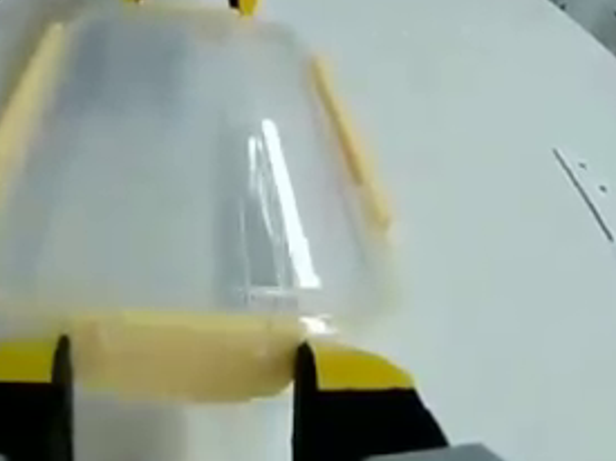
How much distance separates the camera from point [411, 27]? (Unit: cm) ~56.4 cm.
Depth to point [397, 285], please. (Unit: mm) ~267 mm.
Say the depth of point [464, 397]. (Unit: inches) ~9.0 in.
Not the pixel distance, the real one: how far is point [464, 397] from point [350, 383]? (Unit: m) ~0.158 m.
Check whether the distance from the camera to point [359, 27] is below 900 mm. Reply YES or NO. YES.
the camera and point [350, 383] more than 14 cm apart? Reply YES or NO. NO.
